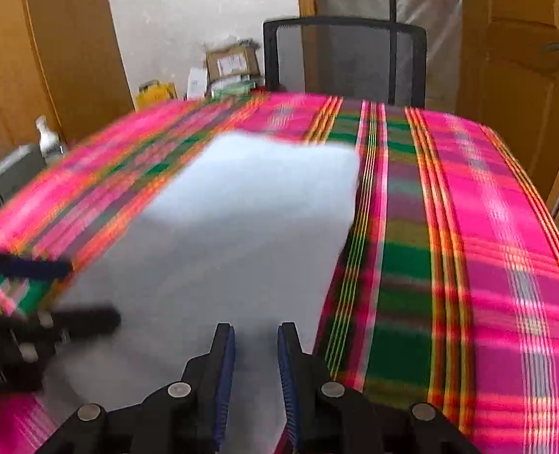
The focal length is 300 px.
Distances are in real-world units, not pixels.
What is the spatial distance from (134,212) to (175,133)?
0.707 feet

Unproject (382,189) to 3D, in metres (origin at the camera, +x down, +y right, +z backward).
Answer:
(-0.036, 0.097, -0.270)

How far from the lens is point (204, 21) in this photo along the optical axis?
1120 millimetres

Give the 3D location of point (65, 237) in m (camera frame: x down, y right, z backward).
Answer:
(0.006, -0.213, -0.246)

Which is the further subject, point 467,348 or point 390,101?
point 390,101

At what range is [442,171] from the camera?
0.974ft

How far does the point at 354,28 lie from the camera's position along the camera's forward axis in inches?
24.73

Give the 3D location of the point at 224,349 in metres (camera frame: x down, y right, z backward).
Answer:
(0.041, -0.018, -0.094)

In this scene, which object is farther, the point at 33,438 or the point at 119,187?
the point at 119,187

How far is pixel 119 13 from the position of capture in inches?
42.89

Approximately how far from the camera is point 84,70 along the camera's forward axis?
1.028 meters

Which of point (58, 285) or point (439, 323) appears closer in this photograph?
point (439, 323)

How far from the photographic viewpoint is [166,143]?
404mm

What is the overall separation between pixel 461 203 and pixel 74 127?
1393 millimetres

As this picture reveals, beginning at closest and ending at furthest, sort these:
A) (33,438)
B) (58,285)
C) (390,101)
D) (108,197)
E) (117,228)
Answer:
1. (33,438)
2. (58,285)
3. (117,228)
4. (108,197)
5. (390,101)

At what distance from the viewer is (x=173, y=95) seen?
136.6cm

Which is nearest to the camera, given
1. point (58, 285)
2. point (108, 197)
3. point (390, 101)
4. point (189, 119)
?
point (58, 285)

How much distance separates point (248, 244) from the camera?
6.85 inches

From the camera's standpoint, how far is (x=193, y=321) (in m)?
0.140

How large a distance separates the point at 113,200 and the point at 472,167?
416mm

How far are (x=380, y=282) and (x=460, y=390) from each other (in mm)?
87

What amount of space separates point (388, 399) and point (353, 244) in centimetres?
11.4

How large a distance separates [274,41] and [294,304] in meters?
0.763
